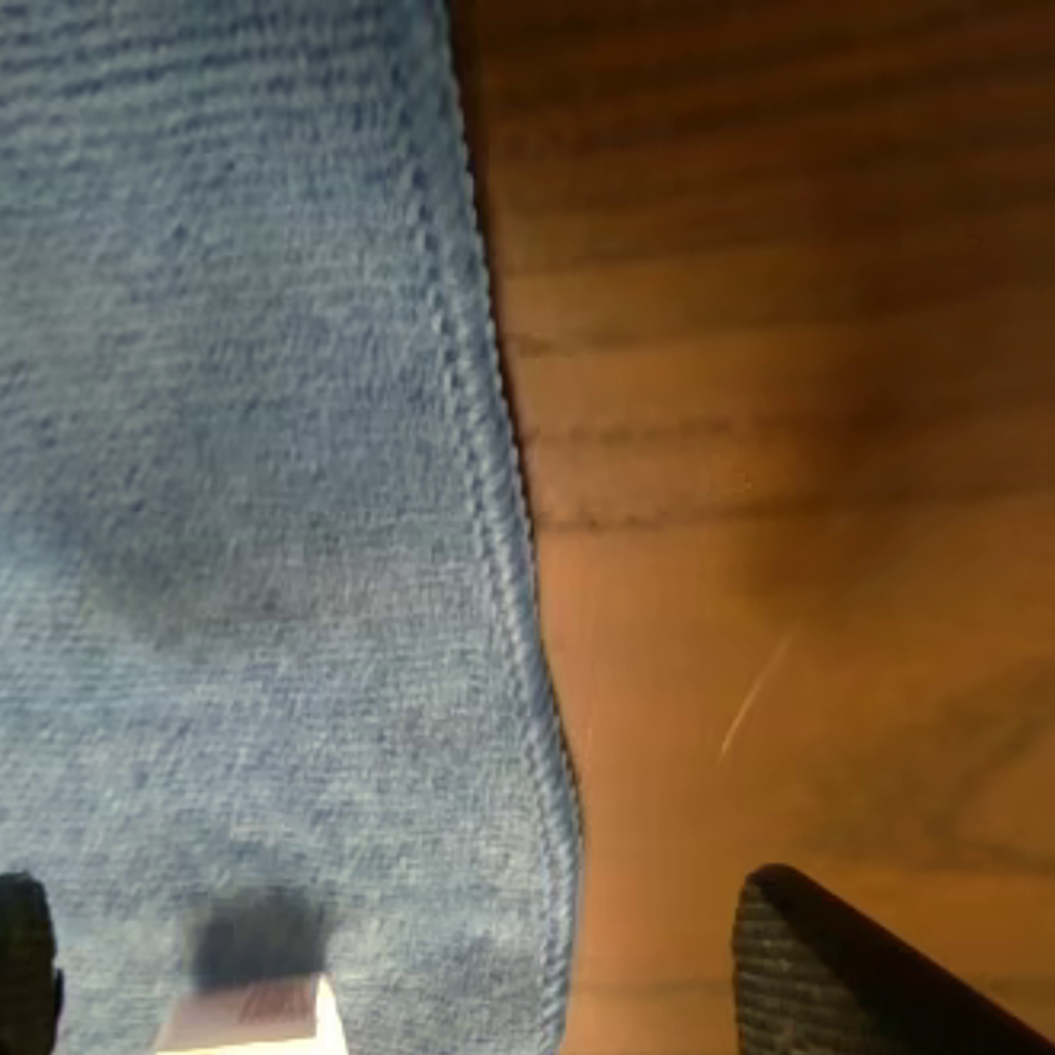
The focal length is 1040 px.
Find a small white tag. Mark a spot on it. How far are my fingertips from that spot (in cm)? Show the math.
Where the fingertips would meet: at (375, 952), depth ≈ 9.5 cm
Small white tag: at (263, 1027), depth ≈ 14.6 cm
Forward = object depth - fingertip depth = 14.6 - 9.5 = 5.1 cm
Right of the fingertips ≈ -1.6 cm
Down from the fingertips ≈ 3.0 cm
Straight-line distance = √(forward² + right² + down²) = √(5.1² + (-1.6)² + 3.0²) = 6.1 cm
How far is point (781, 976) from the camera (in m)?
0.084
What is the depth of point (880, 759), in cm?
11.9
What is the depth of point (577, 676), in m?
0.115
